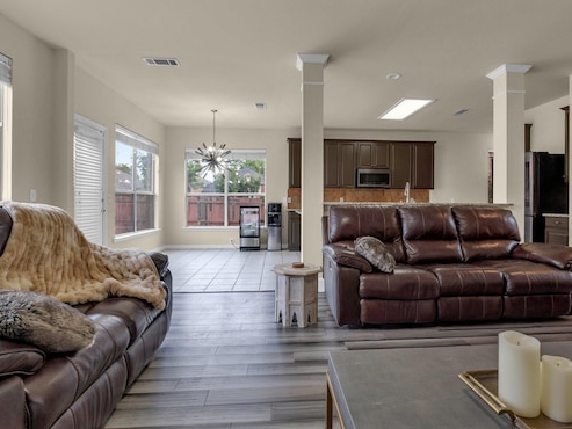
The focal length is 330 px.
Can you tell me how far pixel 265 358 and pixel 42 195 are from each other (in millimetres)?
3080

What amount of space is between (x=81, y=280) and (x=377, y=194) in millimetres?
6505

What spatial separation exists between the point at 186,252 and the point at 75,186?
9.99 feet

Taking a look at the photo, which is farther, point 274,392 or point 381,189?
point 381,189

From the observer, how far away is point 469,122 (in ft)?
22.1

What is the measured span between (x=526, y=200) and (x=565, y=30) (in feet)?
8.05

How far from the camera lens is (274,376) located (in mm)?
2076

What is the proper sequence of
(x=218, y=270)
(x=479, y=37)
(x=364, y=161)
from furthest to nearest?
1. (x=364, y=161)
2. (x=218, y=270)
3. (x=479, y=37)

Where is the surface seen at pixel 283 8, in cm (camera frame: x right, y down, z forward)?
(-1, -182, 285)

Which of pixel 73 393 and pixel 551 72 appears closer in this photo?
pixel 73 393

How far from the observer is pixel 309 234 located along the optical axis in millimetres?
3956

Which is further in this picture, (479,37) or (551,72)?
(551,72)

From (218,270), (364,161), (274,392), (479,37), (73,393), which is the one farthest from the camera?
(364,161)

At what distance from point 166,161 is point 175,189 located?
654mm

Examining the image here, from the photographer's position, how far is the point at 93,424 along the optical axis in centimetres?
148

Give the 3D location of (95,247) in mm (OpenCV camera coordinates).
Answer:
(-1335, 228, 2413)

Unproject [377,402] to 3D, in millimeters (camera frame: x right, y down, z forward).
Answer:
(284, 576, 1017)

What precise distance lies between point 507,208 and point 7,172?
17.9ft

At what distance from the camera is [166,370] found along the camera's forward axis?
219 cm

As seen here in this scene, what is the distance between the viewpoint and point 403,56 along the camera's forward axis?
12.4ft

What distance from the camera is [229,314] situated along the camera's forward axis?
3.21 m

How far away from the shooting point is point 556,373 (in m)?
0.89

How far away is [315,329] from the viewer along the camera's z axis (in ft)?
9.25
